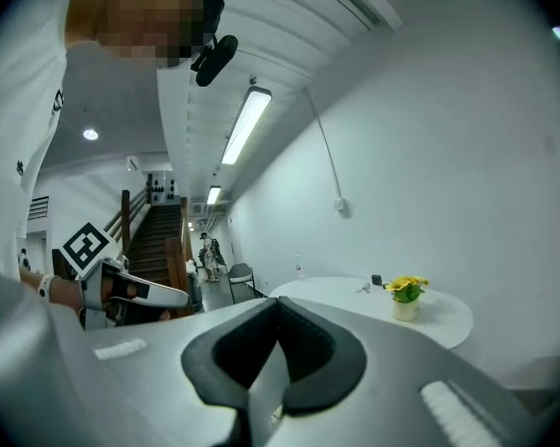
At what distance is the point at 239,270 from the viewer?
2615 millimetres

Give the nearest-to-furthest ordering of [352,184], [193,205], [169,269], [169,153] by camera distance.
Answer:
1. [352,184]
2. [169,269]
3. [169,153]
4. [193,205]

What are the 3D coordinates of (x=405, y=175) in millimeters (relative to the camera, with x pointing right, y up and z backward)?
(723, 272, -708)

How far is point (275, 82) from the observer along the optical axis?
1.134m

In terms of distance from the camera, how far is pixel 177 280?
1.249 metres

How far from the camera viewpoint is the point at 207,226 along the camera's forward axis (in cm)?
522.5

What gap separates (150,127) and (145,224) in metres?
3.425

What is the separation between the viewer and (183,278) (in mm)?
1284

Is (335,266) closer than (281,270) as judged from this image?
Yes

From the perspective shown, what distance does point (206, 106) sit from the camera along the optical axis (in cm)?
126.7

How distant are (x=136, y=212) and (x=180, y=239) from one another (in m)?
3.405

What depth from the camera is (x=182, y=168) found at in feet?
6.507

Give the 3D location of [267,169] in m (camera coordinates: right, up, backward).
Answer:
(-0.182, 0.793, -2.139)

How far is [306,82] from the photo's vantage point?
46.05 inches

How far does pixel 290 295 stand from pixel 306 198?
917mm

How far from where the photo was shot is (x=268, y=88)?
3.926 feet

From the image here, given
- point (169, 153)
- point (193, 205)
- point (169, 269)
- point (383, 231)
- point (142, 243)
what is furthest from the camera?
point (193, 205)

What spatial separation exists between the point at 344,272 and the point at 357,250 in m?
0.236

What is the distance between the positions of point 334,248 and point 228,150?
5.115 ft

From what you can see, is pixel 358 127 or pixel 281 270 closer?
pixel 358 127

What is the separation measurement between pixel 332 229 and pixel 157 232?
409.9cm

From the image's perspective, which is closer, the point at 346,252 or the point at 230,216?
the point at 346,252

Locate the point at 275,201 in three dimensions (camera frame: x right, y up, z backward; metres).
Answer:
(-0.061, 0.297, -2.022)
